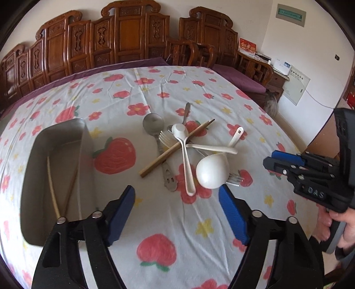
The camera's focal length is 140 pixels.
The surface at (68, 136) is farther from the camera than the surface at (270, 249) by 6.7 centimeters.
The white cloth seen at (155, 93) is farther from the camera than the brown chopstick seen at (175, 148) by 12.6 centimeters.
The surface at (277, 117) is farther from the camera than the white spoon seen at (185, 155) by 117.9 centimeters.
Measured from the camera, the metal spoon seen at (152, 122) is 25.8 centimeters away.
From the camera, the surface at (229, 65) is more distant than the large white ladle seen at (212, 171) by 102.9 centimeters.
